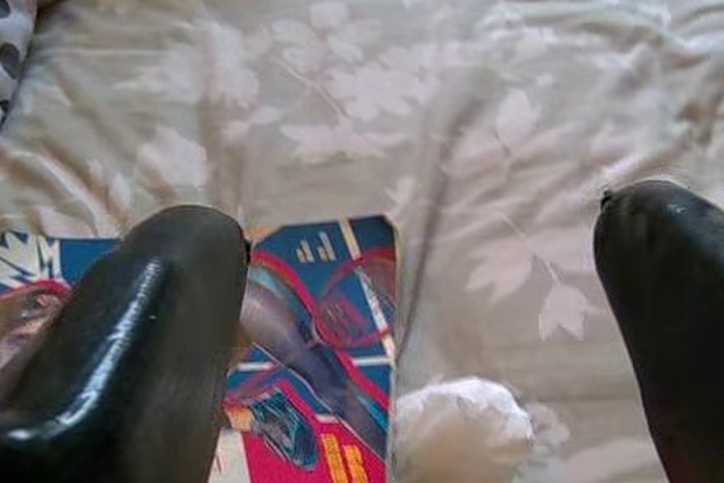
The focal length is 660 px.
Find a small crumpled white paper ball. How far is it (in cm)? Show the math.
Pixel: (458, 447)
Edges: (391, 450), (531, 446)
Apparent size = √((531 - 391)² + (450 - 446)²) = 140 px
Physical size ≈ 6.0 cm
Distance = focal length · physical size / apparent size = 660 · 6.0 / 140 = 28.3 cm
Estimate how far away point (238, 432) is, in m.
0.289
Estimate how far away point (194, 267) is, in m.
0.075
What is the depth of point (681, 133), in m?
0.383
